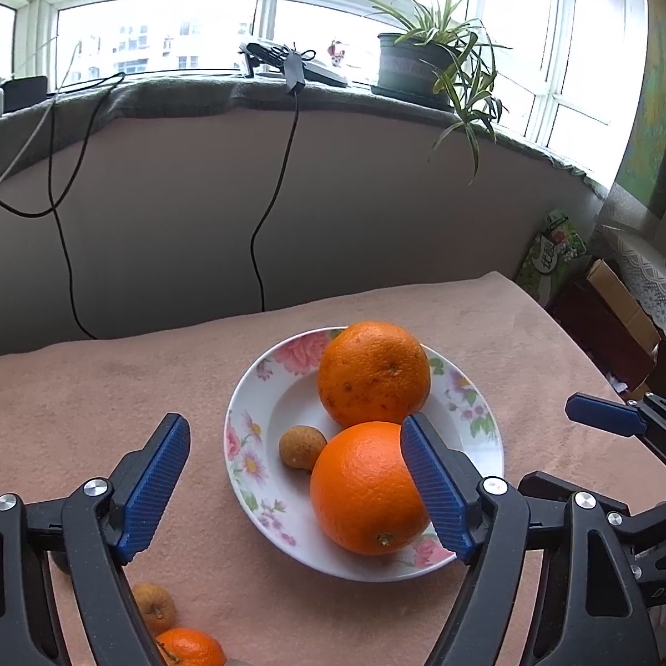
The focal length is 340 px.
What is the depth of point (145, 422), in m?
0.210
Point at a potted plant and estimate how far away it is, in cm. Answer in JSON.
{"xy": [442, 62], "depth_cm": 32.8}
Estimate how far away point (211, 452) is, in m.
0.202
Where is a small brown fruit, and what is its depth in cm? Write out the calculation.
Location: (303, 443)
Endpoints: (288, 467), (311, 427)
Span in the image = sqrt((311 - 288)^2 + (467 - 427)^2) = 46 px
Actual span ≈ 2.7 cm
Depth = focal length * actual span / span in the image = 340 * 2.7 / 46 = 20.0 cm
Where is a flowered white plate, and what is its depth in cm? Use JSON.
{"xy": [275, 395], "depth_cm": 21.9}
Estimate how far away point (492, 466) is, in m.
0.180
